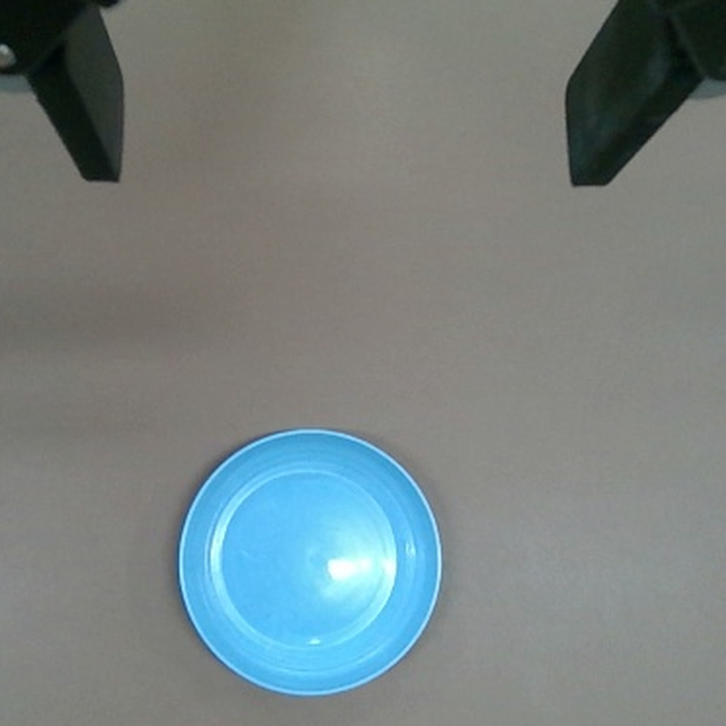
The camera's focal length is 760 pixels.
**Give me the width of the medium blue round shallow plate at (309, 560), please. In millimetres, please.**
Just about 202 millimetres.

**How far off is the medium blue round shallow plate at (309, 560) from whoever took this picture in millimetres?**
Approximately 592 millimetres.

